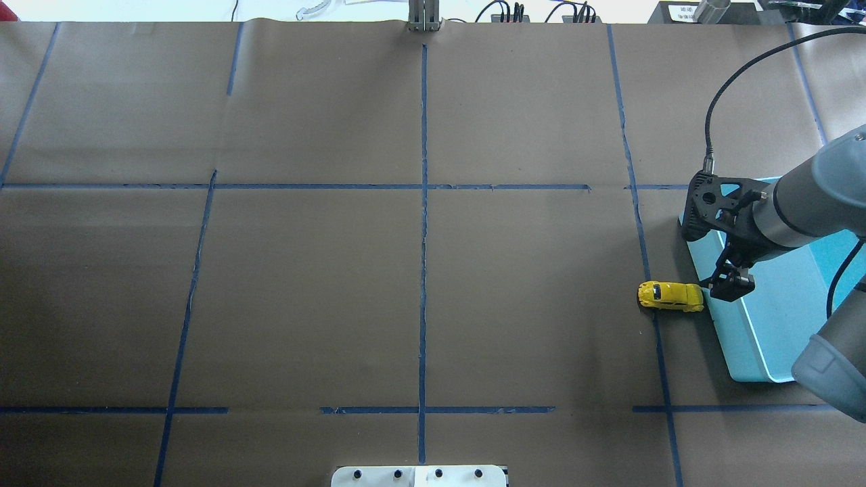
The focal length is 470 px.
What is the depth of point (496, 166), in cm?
91.1
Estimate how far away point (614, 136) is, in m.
0.94
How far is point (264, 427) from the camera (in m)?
0.74
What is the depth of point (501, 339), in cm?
79.8
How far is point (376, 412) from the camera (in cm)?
75.5
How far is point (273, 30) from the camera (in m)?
1.02
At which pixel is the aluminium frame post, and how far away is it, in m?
(423, 15), 0.990 m
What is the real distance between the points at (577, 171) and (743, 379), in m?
0.45
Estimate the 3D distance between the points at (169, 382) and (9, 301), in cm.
32.3
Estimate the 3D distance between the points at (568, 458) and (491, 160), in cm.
53.7
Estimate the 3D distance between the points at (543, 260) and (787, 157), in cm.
54.1
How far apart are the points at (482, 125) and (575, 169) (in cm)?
20.1
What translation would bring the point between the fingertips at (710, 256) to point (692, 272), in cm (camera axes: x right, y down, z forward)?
5.0, 3.3, 14.1
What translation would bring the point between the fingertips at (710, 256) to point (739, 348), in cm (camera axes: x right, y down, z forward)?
7.9, 14.8, 5.5
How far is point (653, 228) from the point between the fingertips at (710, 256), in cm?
18.0
